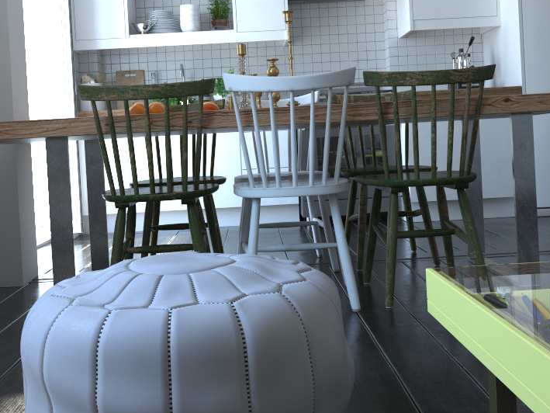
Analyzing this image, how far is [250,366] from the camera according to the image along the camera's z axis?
3.45 ft

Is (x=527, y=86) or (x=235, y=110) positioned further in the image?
(x=527, y=86)

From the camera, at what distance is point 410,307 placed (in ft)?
7.91

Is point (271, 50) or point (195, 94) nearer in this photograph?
point (195, 94)

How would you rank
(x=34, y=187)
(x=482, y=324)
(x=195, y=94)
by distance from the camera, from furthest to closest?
(x=34, y=187) → (x=195, y=94) → (x=482, y=324)

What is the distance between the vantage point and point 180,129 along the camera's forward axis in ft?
7.74

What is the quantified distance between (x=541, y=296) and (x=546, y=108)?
186 inches

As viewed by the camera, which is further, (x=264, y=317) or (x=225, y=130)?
(x=225, y=130)

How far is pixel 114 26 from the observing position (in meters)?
4.85

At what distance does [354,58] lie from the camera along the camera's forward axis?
5308 mm

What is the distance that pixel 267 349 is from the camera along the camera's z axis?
1061mm

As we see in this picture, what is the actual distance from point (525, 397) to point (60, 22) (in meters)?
13.6

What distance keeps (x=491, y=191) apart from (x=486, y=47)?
1228 millimetres

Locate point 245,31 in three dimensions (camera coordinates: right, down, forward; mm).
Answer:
(-214, -1272, 4883)

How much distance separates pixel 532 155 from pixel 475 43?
2.89 metres

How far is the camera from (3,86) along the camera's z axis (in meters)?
3.04

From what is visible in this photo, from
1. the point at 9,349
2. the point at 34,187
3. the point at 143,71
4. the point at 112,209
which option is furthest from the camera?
the point at 34,187

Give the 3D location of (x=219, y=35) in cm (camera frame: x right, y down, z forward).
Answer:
(-41, -124, 488)

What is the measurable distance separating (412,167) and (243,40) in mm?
2149

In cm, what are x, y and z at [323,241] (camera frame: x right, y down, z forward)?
(28, 20, 400)

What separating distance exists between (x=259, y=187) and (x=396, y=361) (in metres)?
0.81

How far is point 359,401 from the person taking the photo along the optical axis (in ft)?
5.27

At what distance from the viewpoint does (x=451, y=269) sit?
4.96 m
